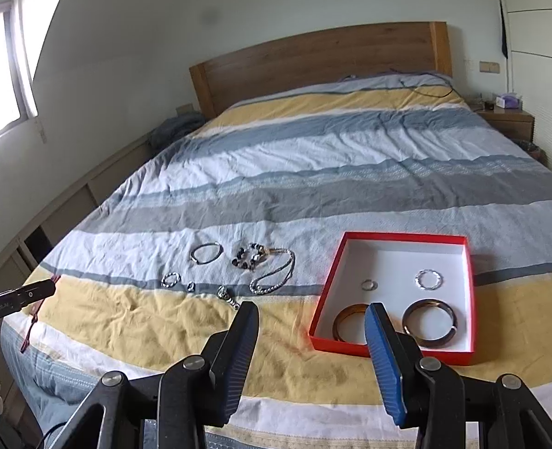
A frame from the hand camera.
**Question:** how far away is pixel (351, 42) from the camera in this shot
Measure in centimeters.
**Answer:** about 152.5 centimeters

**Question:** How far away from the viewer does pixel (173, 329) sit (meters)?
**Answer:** about 0.424 meters

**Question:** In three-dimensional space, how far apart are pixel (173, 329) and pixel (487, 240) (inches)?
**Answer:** about 21.6 inches

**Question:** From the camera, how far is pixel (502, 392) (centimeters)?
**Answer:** about 5.3 centimeters

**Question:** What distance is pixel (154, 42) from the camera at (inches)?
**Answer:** about 72.6 inches

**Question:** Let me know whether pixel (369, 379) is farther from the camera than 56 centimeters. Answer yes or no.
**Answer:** no

